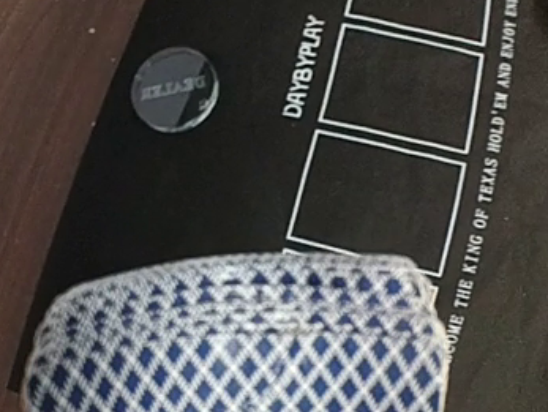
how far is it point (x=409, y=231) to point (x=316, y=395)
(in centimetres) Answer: 26.0 centimeters
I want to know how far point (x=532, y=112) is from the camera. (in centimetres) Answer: 31.0 centimeters
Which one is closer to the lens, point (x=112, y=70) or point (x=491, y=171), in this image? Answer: point (x=491, y=171)
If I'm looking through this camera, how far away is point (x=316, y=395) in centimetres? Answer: 6.3 centimeters
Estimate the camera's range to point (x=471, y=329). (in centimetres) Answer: 29.4 centimeters
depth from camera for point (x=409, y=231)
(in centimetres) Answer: 31.1 centimeters
